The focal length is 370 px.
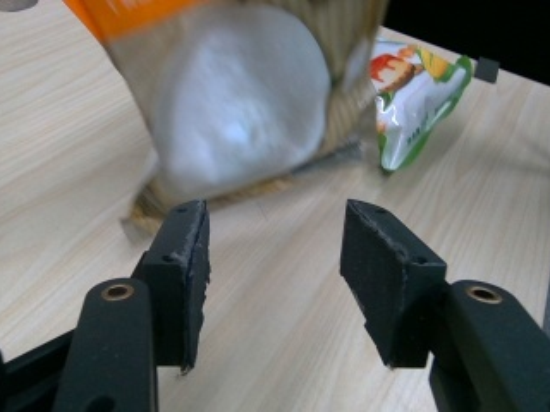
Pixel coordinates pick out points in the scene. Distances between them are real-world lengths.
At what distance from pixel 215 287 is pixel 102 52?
0.252 m

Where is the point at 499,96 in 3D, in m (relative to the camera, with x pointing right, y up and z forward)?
(0.204, 0.100, 0.357)

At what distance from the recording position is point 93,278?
0.183 m

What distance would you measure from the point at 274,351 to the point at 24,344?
11.3 cm

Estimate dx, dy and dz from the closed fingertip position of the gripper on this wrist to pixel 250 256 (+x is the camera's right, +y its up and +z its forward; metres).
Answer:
(-0.014, -0.020, 0.092)

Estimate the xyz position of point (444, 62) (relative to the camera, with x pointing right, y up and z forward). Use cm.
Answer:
(12.3, 10.5, 28.2)

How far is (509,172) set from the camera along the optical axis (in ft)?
0.942

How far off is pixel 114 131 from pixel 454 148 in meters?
0.254

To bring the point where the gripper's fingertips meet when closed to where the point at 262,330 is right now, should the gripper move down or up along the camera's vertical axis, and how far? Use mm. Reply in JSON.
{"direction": "down", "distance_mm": 52}

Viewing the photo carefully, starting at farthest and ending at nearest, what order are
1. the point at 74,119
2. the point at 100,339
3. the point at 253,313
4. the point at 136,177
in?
the point at 74,119, the point at 136,177, the point at 253,313, the point at 100,339

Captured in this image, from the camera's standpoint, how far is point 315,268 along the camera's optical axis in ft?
0.679

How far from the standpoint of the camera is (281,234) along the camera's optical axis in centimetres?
21.9

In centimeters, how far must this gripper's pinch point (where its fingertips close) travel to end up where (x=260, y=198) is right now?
12.1

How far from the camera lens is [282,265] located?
0.205m

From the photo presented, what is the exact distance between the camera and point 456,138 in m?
0.306

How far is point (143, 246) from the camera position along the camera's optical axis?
199mm

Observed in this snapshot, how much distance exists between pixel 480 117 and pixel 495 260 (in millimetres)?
153

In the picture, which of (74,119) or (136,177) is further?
(74,119)

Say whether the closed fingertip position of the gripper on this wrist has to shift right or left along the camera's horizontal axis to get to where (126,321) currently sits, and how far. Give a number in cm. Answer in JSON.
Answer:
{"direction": "left", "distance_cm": 2.4}

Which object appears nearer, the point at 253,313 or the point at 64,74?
the point at 253,313

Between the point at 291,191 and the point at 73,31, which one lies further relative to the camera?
the point at 73,31

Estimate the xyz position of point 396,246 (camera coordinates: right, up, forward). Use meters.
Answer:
(0.026, -0.009, 0.082)

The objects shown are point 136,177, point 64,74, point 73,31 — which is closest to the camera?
point 136,177

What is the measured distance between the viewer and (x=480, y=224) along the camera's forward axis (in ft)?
0.813

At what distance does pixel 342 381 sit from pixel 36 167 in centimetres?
21.5

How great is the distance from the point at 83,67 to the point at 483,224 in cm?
32.4

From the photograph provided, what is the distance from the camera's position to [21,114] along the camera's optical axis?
0.253 m
